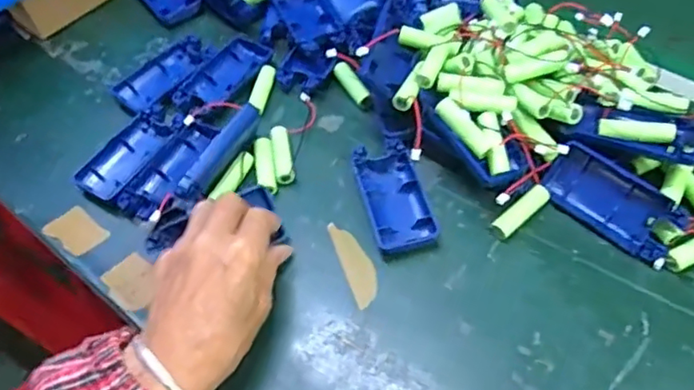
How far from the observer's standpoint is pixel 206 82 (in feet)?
1.70

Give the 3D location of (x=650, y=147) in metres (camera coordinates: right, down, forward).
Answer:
(0.209, -0.033, 0.402)

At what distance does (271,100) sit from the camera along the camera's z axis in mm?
506

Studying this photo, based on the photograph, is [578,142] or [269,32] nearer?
[578,142]

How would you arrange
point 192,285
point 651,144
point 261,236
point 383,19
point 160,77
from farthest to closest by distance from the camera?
point 160,77, point 383,19, point 651,144, point 261,236, point 192,285

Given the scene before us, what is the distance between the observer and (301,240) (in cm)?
42.9

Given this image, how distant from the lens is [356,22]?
48.3 cm

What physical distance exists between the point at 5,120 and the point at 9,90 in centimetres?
3.7

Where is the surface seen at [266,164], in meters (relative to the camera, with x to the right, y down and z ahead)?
(-0.063, -0.024, 0.457)

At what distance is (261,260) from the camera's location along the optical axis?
35.8 centimetres

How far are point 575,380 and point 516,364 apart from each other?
0.117 feet

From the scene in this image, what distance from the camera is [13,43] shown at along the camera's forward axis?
562 mm

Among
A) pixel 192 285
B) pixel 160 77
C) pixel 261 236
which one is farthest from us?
pixel 160 77

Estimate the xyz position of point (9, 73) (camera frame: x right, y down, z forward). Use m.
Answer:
(-0.315, -0.114, 0.546)

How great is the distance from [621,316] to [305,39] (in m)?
0.33

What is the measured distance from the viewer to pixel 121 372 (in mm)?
313

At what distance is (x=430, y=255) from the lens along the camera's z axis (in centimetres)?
41.8

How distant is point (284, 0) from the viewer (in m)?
0.55

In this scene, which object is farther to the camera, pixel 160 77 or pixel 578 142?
pixel 160 77

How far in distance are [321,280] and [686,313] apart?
24.1cm

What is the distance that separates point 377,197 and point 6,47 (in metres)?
0.40

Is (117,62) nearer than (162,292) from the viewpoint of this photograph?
No

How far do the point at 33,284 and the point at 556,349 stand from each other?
2.454 ft
